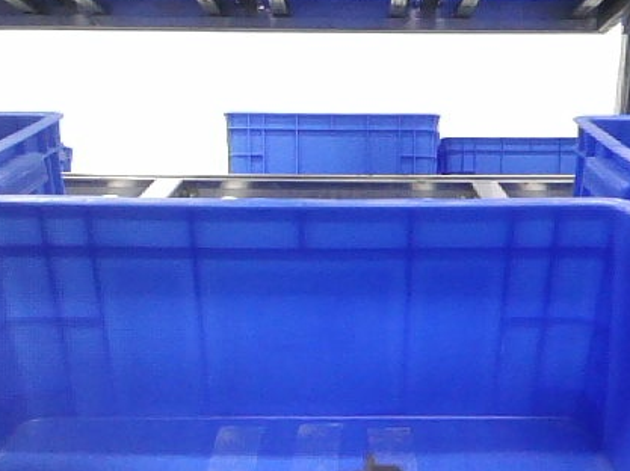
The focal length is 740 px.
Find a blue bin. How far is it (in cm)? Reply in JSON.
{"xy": [266, 142], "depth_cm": 151.8}
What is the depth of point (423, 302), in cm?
49.7
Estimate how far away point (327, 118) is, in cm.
151.4
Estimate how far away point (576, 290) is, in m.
0.496
